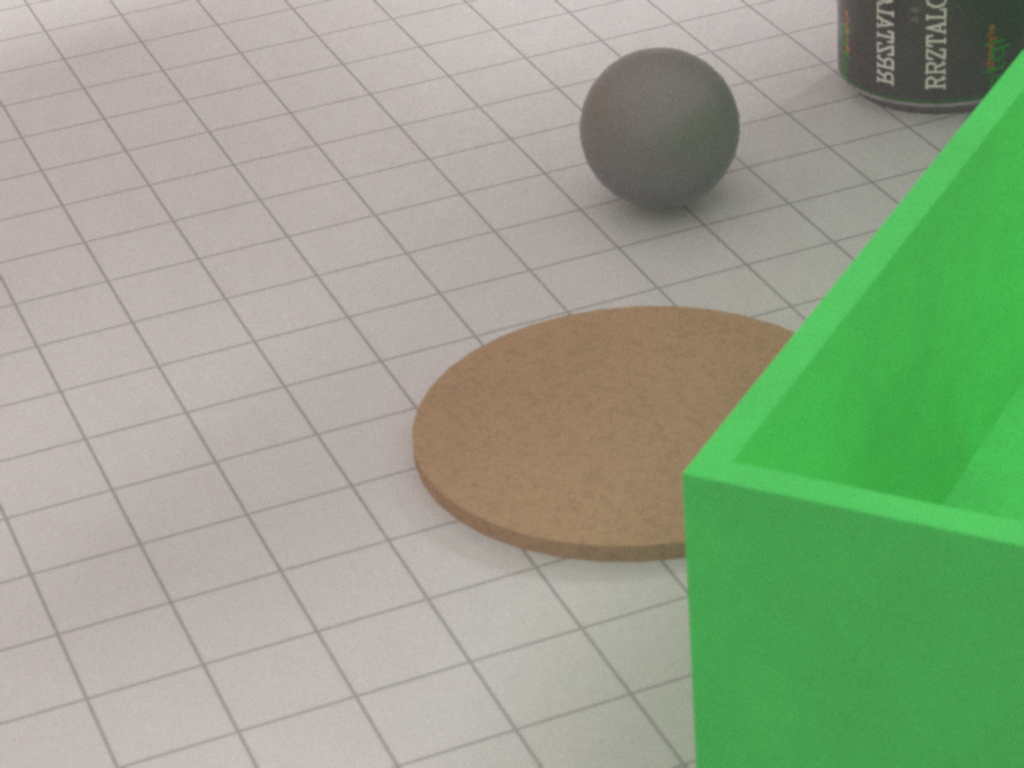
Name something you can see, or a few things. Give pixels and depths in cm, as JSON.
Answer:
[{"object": "coaster", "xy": [587, 427], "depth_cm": 57.8}]

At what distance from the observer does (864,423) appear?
1.605 ft

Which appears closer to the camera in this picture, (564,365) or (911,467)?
(911,467)

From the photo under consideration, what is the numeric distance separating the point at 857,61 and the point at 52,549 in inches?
10.53

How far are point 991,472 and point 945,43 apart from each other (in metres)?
0.175

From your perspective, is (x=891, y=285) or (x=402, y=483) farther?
(x=402, y=483)

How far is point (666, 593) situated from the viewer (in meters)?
0.530

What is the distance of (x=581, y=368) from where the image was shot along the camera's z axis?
0.599m

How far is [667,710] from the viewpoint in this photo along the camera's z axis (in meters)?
0.498

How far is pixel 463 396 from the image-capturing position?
1.945 feet

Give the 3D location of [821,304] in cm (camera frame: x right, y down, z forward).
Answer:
(5.5, -1.4, 47.3)

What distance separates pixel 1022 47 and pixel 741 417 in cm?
29.2

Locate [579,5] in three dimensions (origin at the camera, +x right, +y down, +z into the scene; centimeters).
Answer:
(2.0, -11.1, 78.7)

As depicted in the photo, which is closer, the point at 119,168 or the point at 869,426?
the point at 869,426

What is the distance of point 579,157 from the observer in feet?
2.297

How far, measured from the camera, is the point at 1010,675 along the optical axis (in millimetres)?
419

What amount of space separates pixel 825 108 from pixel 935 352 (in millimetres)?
205

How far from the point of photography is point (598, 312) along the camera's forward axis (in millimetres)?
621
